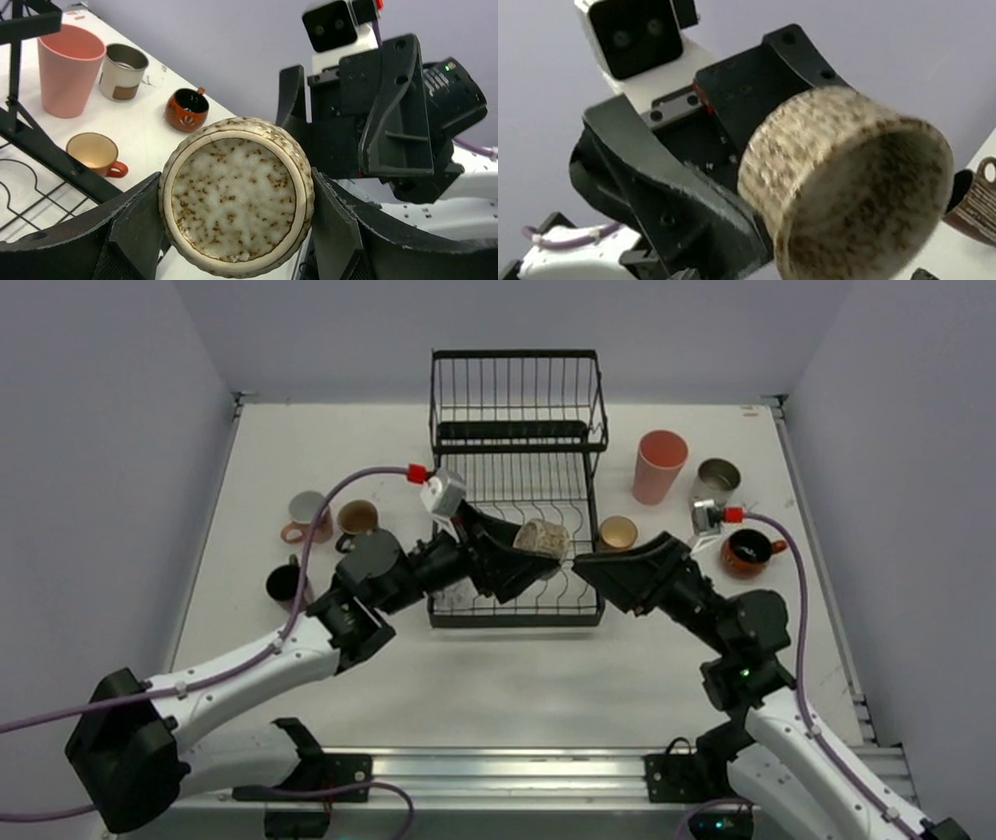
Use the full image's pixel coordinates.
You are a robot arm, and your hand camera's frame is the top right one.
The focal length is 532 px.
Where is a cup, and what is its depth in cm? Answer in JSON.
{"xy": [846, 191], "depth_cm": 20.0}
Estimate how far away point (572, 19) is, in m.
0.731
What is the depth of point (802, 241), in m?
0.191
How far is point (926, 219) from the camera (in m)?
0.190
